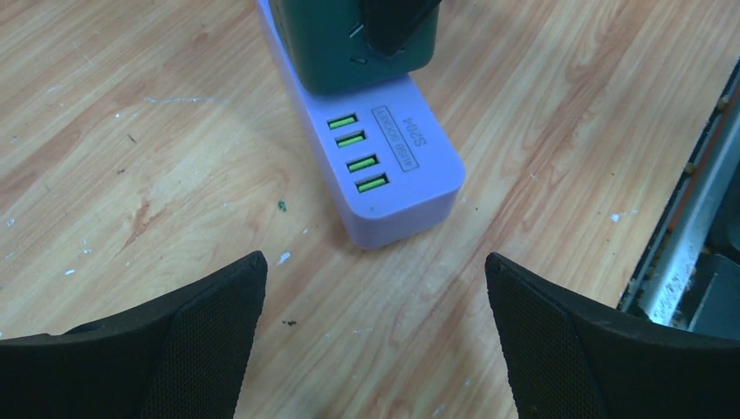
After the wrist spins the camera half a turn around its viewing axis, where would the plug @ (349, 44) be relative to the metal rail @ (689, 236): left or right?
a: right b: left

a: right

If I exchange the positions of the metal rail @ (689, 236) and the plug @ (349, 44), which way does the metal rail @ (689, 236) travel in this photo, right or left?
a: right b: left

b: left

